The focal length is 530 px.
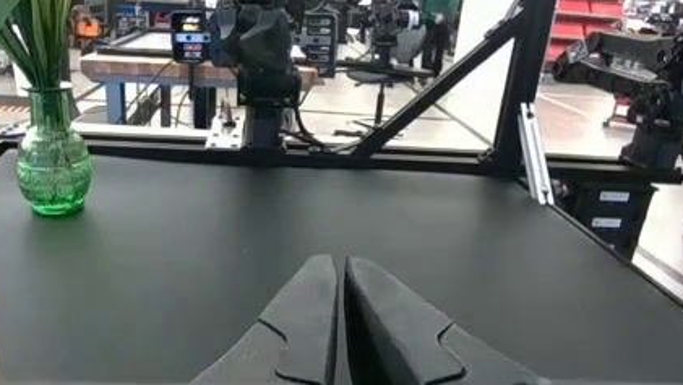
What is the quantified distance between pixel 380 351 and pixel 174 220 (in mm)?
506

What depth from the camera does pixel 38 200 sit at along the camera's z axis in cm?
51.4

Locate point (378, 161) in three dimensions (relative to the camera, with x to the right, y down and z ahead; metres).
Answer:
(0.051, -0.045, 0.768)

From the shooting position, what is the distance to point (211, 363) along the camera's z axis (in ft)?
1.133

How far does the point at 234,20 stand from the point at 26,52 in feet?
0.690

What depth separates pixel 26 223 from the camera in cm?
50.4

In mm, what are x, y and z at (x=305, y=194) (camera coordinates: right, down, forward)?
(-46, 2, 648)

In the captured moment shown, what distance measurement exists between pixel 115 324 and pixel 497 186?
549 mm

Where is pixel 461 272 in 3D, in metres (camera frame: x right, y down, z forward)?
(0.110, 0.074, 0.503)

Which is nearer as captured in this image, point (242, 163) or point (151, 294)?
point (151, 294)

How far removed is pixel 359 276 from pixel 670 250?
9.996 ft

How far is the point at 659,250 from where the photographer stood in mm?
2674

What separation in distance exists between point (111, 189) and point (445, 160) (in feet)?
1.522

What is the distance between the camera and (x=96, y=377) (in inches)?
12.56

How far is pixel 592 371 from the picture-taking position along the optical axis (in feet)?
1.267

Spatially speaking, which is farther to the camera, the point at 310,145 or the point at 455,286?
the point at 310,145

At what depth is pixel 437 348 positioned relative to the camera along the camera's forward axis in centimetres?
6.8

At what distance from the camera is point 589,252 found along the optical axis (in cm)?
57.4

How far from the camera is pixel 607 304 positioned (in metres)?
0.475

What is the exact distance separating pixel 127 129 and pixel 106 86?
1035mm

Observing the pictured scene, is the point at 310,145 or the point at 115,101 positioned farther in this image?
the point at 115,101

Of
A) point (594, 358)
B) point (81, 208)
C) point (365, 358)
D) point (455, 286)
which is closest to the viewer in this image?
point (365, 358)

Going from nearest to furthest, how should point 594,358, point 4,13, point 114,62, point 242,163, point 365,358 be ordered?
point 365,358
point 4,13
point 594,358
point 242,163
point 114,62
